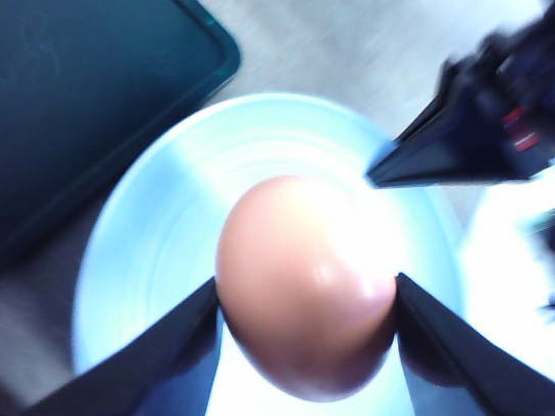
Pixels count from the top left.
<question>Which has the larger distance to the camera, the plate located at (151, 251) or the egg?</question>
<answer>The plate</answer>
<question>Width of the egg greater than 3 inches?</question>
<answer>No</answer>
